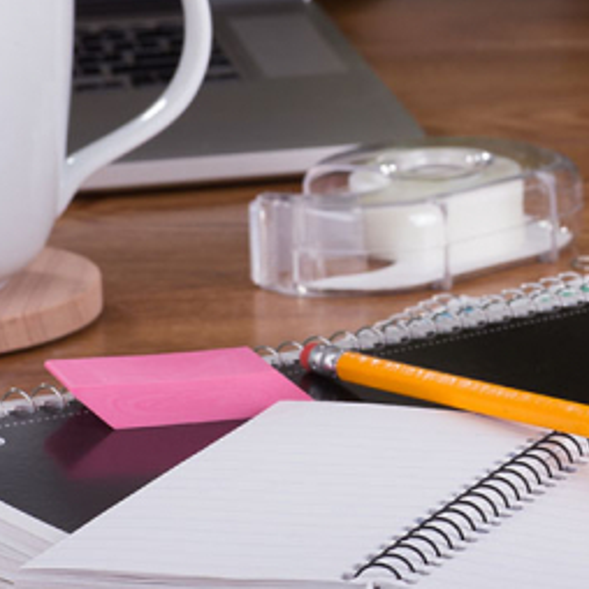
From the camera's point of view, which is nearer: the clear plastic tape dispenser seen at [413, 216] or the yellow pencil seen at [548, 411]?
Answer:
the yellow pencil
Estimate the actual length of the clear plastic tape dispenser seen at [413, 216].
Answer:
0.091m
